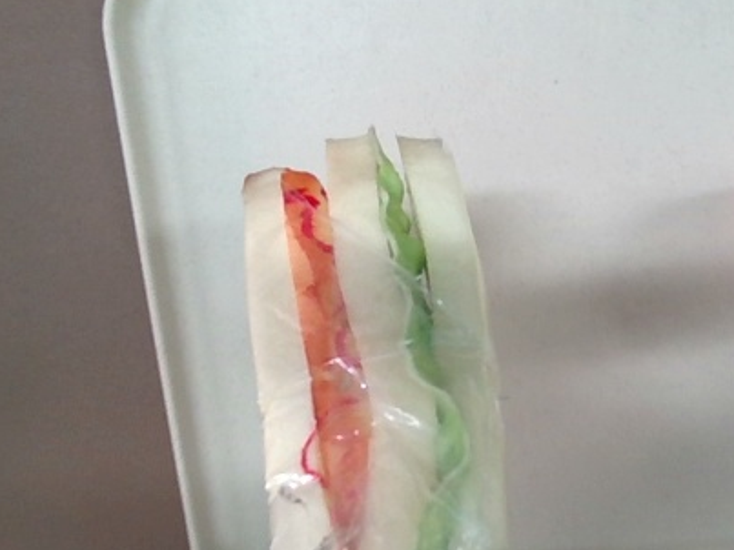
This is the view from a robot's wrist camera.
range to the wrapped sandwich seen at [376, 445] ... 11.9 cm
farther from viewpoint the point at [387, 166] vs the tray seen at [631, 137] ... the tray seen at [631, 137]
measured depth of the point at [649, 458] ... 26.4 cm
